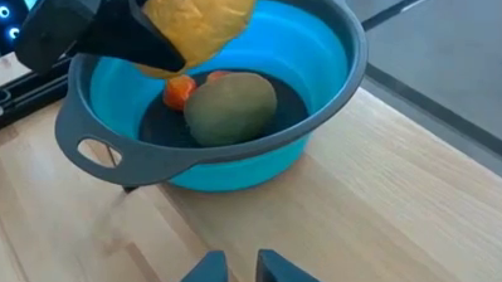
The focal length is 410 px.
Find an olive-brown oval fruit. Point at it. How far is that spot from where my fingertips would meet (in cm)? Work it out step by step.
Where the fingertips would meet: pixel (250, 274), depth ≈ 10.9 cm
Olive-brown oval fruit: pixel (232, 107), depth ≈ 28.7 cm
Ahead = object depth − fingertip depth = 28.7 − 10.9 = 17.8 cm
Right of the fingertips ≈ 0.4 cm
Down from the fingertips ≈ -8.6 cm
Straight-line distance = √(ahead² + right² + down²) = √(17.8² + 0.4² + (-8.6)²) = 19.8 cm
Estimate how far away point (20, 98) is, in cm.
62.2
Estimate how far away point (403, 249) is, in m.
0.264
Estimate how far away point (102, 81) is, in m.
0.306
